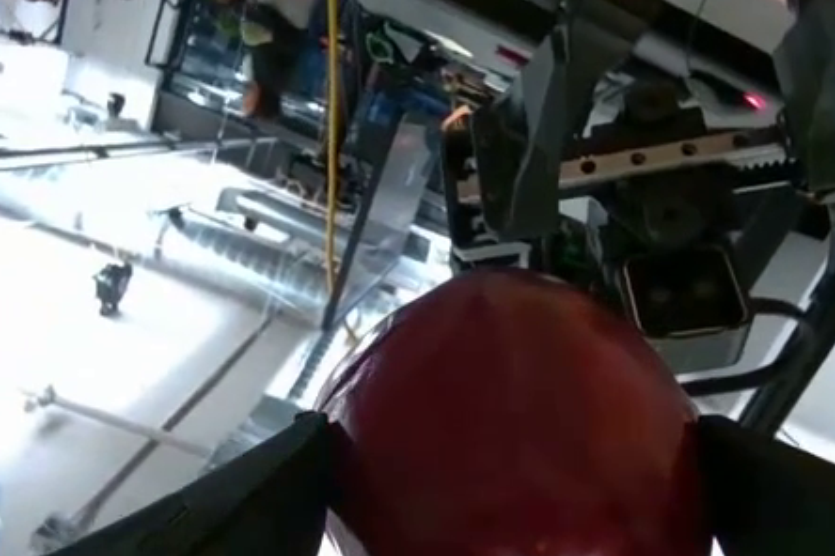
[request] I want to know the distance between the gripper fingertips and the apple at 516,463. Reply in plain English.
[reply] Straight-line range from the fingertips to the apple at 516,463: 2.0 cm.
